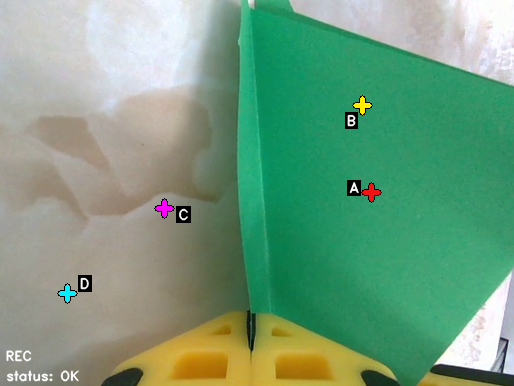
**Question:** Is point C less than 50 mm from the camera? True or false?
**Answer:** false

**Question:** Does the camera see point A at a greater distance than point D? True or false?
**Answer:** true

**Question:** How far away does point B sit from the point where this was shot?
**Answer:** 89 mm

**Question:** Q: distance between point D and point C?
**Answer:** 27 mm

